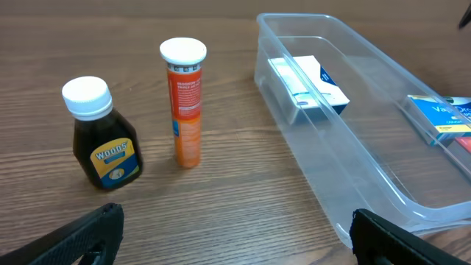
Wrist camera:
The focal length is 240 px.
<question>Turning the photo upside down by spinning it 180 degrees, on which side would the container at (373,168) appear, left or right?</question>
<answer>Left.</answer>
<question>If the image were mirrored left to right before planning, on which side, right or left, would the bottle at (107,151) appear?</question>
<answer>Right.</answer>
